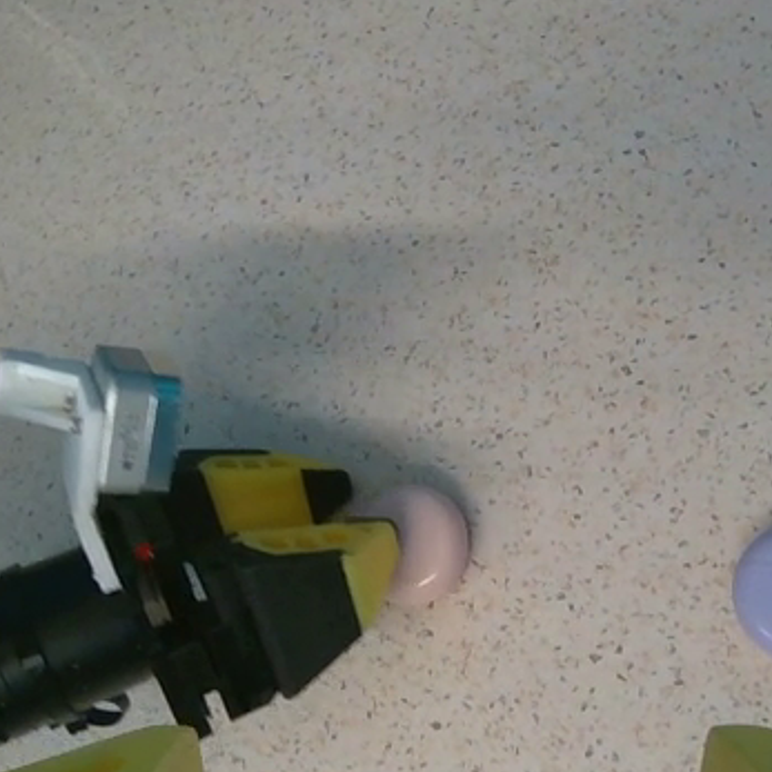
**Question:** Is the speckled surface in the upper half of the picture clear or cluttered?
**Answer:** It is clear, with nothing resting on it.

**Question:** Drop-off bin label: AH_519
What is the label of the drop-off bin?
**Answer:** AH_519

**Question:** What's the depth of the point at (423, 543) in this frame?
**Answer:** 343mm

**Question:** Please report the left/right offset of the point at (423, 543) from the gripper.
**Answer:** left 8mm

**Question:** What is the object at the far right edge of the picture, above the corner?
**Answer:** A rounded purple object

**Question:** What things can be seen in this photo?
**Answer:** A black and yellow robot gripper with a camera-like part, a rounded pink object, a rounded purple object, yellow-green fingertips, a speckled surface

